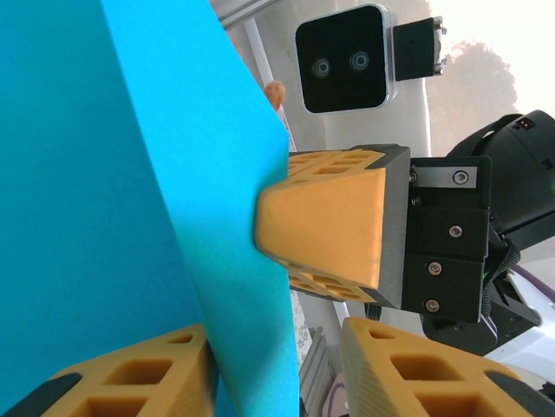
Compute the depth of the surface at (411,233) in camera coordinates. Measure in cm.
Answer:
About 14.4 cm
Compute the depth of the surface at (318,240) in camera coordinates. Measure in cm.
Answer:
About 9.1 cm
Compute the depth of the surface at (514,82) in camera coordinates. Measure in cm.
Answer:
About 59.8 cm
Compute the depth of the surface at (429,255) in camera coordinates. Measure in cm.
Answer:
About 13.8 cm
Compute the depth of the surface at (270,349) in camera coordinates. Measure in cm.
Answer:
About 9.5 cm
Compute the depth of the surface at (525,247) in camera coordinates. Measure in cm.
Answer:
About 20.9 cm
